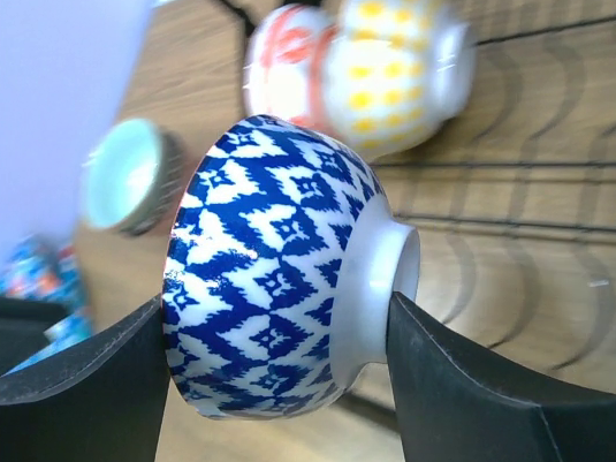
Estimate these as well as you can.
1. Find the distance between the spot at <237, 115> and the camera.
50.3 centimeters
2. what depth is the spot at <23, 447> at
6.3 centimeters
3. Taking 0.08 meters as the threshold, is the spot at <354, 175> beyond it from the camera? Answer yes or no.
Yes
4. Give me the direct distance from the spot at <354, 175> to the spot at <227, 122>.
40.1 centimeters
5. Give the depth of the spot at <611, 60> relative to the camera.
27.7 centimeters
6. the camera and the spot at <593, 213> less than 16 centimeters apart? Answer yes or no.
No
